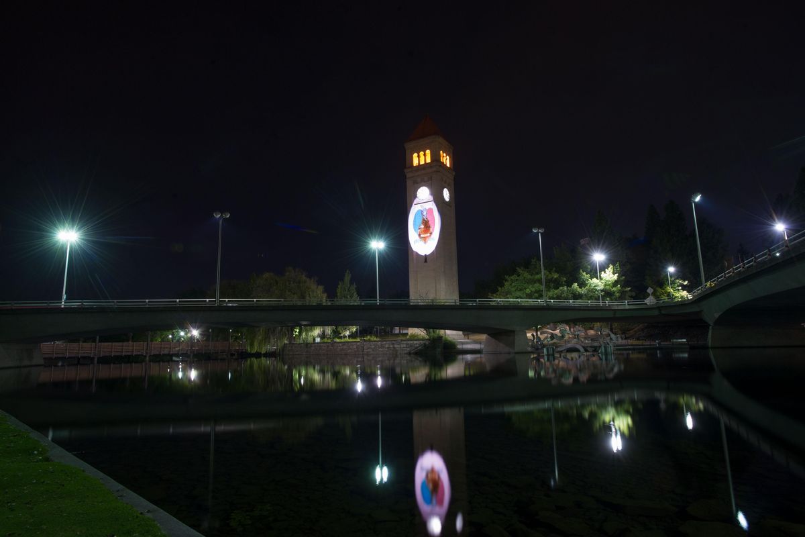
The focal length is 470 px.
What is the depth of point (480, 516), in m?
6.496
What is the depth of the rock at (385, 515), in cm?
667.6
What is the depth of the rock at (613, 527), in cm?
606.2
